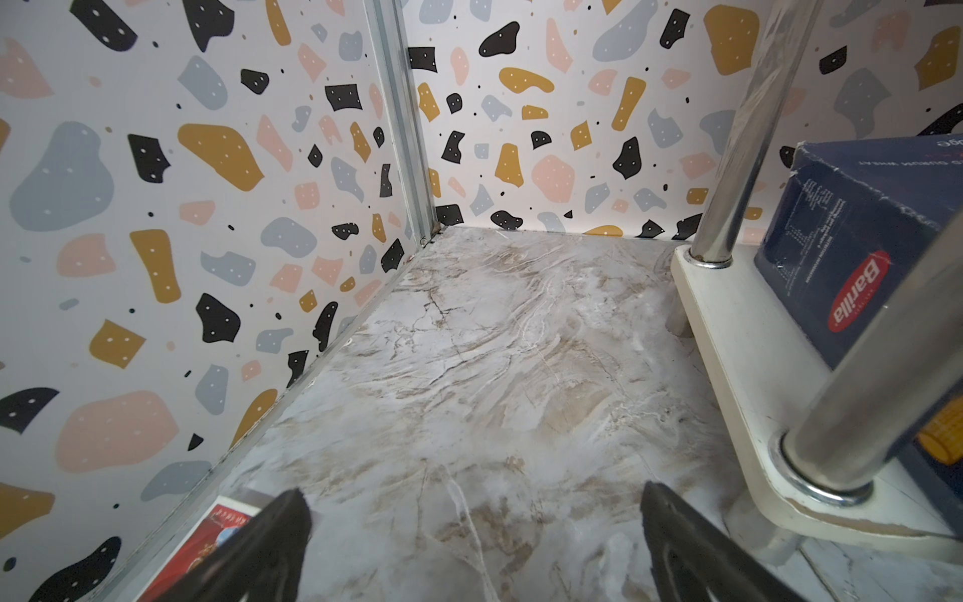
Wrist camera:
To center the wide Barilla box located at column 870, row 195 on the tool axis, the gripper moves 17.4 cm right and 6.4 cm up.
